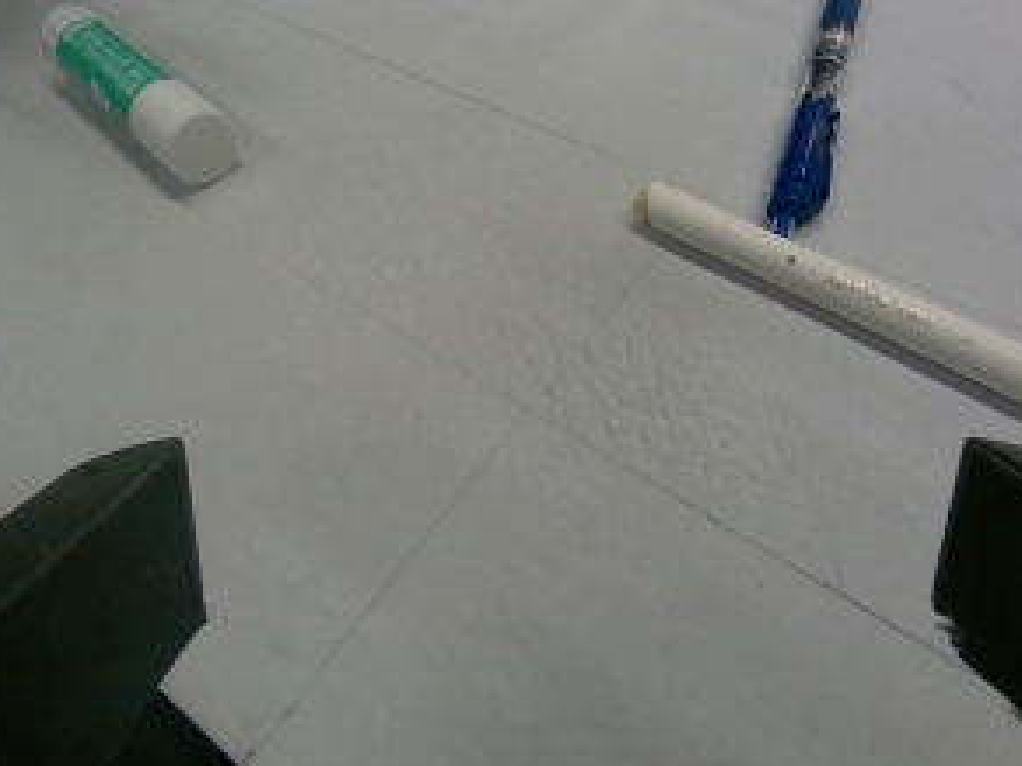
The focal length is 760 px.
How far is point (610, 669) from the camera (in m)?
0.171
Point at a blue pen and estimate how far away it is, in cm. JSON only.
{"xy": [803, 180], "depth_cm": 22.5}
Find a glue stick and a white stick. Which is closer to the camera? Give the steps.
Glue stick: at (180, 127), depth: about 24.0 cm
White stick: at (936, 334), depth: about 19.7 cm
Depths: 19.7 < 24.0
Closer: white stick
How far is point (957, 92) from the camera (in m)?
0.248
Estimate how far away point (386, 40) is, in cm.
29.0
